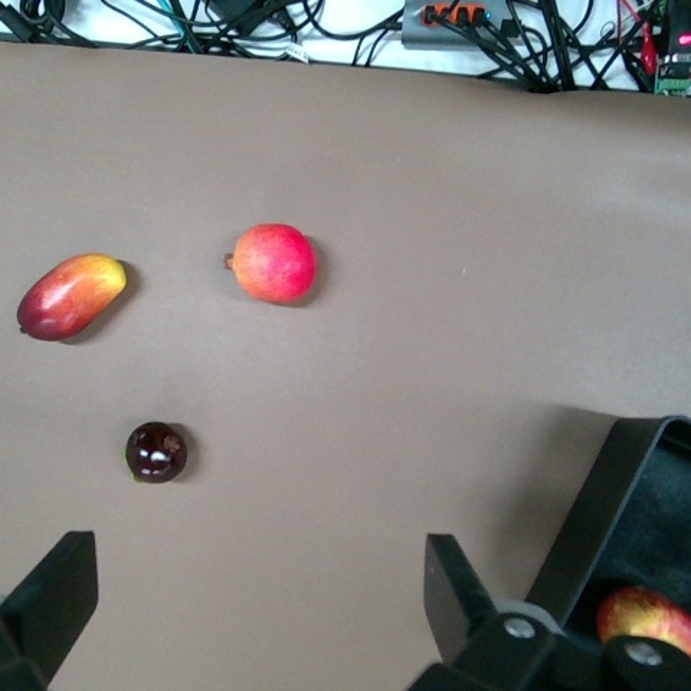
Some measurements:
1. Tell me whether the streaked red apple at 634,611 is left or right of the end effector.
From what I can see, right.
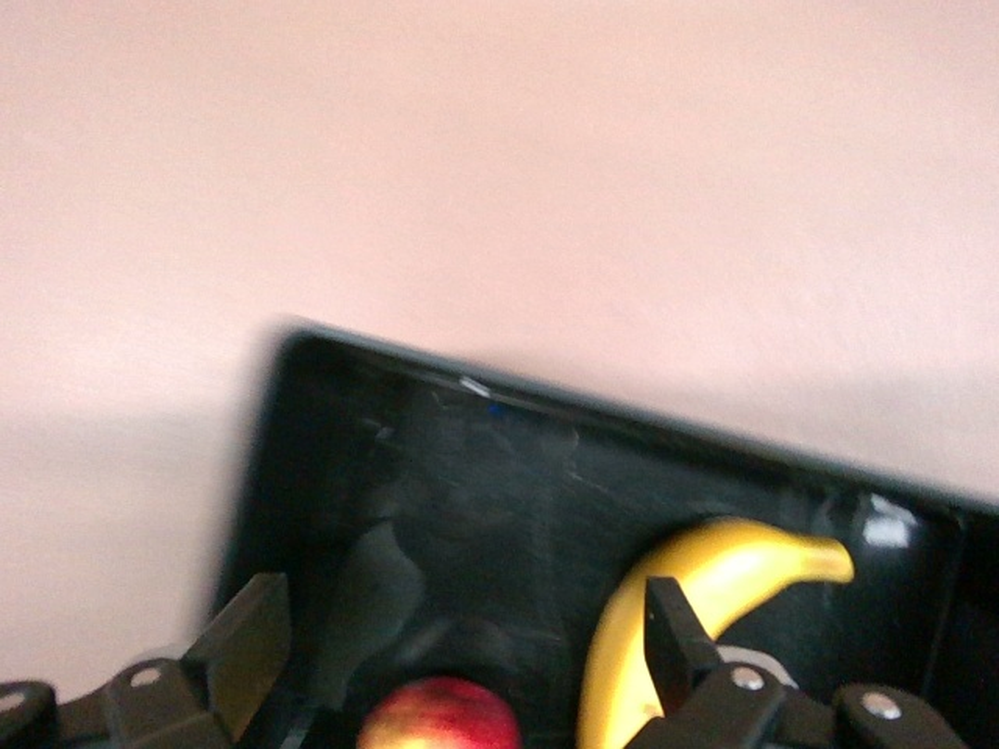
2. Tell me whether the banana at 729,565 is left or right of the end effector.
From what I can see, right.
